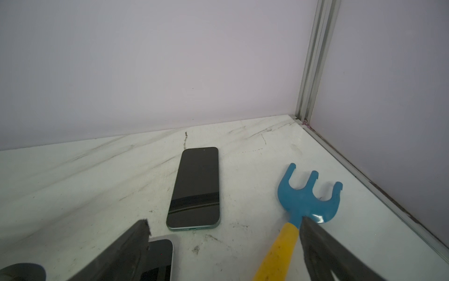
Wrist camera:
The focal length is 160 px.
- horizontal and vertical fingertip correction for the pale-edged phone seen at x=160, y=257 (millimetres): 66 left, then 95 down
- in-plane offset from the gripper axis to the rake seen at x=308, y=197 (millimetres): 112 right, then 68 down
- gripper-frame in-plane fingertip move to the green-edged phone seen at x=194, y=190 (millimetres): 43 left, then 87 down
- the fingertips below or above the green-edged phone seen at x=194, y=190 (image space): below
